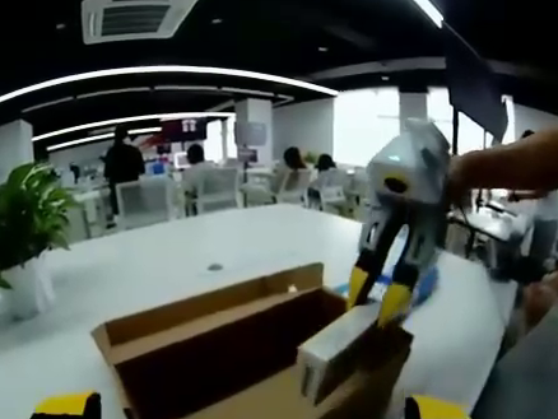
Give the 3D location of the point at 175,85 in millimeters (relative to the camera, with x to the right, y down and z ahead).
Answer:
(-1909, -2540, 4640)

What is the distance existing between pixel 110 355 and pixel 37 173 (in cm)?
50.5

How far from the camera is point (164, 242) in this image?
844 millimetres

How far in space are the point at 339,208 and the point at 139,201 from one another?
335.0 cm

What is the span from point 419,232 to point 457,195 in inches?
3.58

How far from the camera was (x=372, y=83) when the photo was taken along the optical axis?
4.71 m

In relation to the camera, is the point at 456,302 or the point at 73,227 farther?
the point at 73,227

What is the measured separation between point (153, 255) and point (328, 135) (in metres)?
5.45

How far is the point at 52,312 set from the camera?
39.8 centimetres

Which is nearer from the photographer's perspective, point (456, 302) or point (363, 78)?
point (456, 302)

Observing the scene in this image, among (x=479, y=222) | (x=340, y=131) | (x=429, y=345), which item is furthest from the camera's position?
(x=340, y=131)

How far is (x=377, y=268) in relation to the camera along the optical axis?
0.27 metres

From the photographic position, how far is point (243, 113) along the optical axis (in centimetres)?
612.7

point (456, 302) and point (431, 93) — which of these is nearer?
point (456, 302)

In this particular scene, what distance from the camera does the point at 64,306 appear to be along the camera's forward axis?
0.43m

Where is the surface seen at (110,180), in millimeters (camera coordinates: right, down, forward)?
(-1646, -380, 2308)

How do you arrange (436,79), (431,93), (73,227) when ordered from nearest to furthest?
(73,227) → (436,79) → (431,93)

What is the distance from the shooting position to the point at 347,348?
192 mm

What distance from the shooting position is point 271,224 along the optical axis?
103.6 centimetres

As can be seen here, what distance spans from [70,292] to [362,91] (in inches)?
223.65

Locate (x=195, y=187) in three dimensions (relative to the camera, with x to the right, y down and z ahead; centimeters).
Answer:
(-82.9, -23.9, 263.5)

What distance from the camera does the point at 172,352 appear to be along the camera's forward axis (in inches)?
9.22

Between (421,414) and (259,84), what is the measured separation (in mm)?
6085
